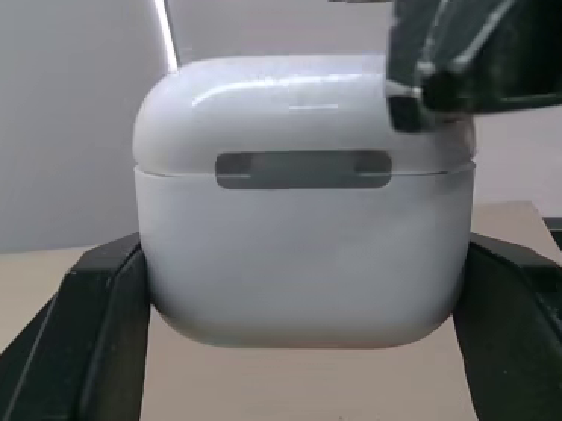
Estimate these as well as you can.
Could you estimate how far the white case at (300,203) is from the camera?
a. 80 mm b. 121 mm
a

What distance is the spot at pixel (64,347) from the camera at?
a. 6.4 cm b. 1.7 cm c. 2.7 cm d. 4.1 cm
a

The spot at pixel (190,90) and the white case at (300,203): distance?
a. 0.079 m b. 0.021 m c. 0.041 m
b

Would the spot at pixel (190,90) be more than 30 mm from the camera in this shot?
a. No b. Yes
b

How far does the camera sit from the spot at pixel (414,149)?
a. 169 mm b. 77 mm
b

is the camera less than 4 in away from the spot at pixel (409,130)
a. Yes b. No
a

